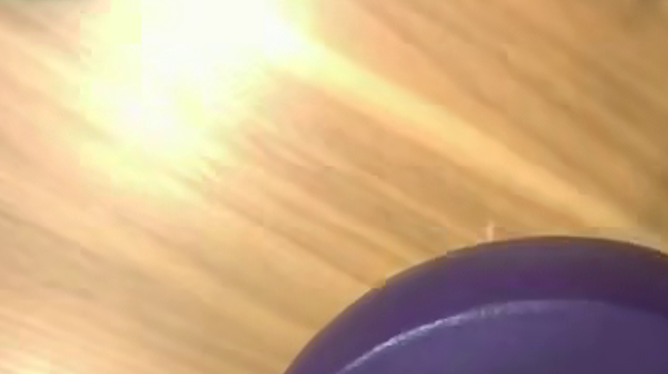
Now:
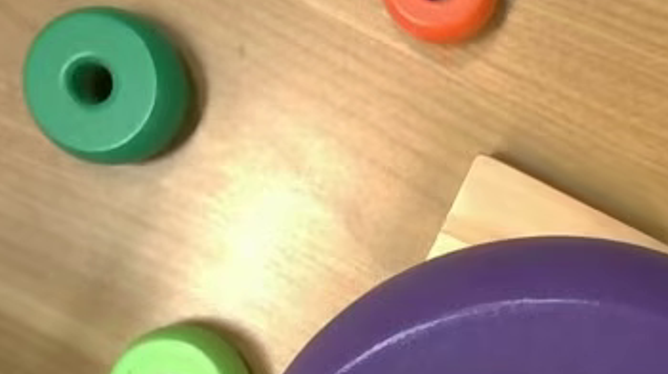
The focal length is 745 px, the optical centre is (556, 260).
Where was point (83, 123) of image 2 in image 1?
out of view
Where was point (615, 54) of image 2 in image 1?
out of view
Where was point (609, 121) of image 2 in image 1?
out of view
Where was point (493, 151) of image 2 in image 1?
out of view
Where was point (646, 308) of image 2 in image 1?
moved
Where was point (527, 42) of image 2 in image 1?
out of view
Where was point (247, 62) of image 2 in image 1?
out of view
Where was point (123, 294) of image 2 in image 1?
out of view
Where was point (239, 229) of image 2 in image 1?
out of view
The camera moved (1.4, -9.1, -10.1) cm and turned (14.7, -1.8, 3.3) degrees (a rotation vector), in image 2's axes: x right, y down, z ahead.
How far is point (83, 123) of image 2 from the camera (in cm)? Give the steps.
In image 1: out of view, so can't triangulate
Depth by eye ≈ 27.2 cm
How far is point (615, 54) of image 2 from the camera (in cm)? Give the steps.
In image 1: out of view, so can't triangulate
Depth by eye ≈ 28.7 cm
